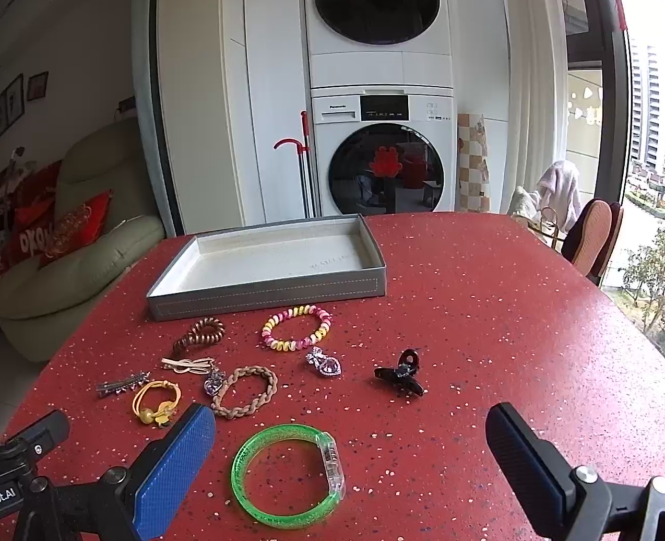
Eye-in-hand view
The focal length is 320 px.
**Question:** Say which is nearer to the lens: point [501, 384] or point [358, 191].
**Answer:** point [501, 384]

**Question:** Find how much deeper point [290, 109] is than point [600, 155] in this image. Use meters. Round it.
**Answer:** 0.45

**Question:** How far from the camera would you say point [143, 183] is (meters)? Round it.
**Answer:** 1.31

**Question:** Please give distance of point [358, 191] from point [501, 384]. Use meters. Round it.
**Answer:** 1.22

**Question:** If I'm looking through this camera, how far away is point [133, 448] (meters)? Round it.
**Answer:** 0.19

**Question:** How far is point [245, 184] from where the picture was taken (meters)? Round it.
**Answer:** 1.19

**Question:** How far does point [290, 109] sit from point [245, 184] (meters)? Round it.
**Answer:** 0.39

**Question:** Any idea how far point [600, 155] is from point [143, 183] (meters)? Round it.
**Answer:** 1.91

